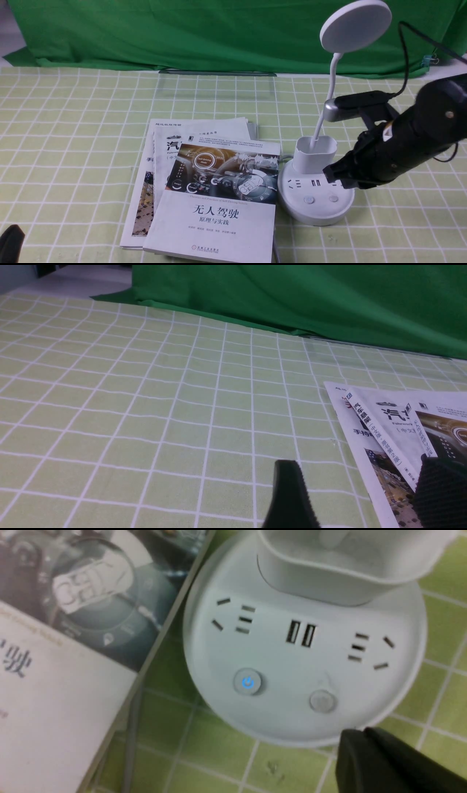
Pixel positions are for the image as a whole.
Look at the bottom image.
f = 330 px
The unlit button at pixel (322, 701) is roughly 1.6 cm across.
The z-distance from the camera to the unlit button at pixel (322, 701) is 19.0 cm.
